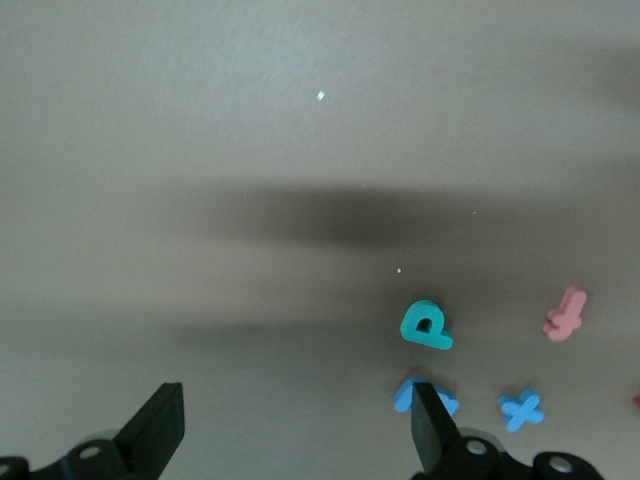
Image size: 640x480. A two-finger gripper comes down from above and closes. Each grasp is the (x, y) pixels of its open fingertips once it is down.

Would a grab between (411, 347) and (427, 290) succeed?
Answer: Yes

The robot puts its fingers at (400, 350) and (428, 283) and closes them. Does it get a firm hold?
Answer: Yes

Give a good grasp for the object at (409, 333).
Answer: [[414, 355], [443, 286]]

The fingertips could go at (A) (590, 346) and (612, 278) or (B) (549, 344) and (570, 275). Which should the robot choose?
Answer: B

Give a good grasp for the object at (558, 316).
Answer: [[531, 308], [592, 313]]

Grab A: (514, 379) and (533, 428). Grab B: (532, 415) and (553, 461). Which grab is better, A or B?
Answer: A

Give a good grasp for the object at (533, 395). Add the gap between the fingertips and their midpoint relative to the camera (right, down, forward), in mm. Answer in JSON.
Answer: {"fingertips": [[484, 419], [553, 394]], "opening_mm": 46, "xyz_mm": [127, 106, 249]}

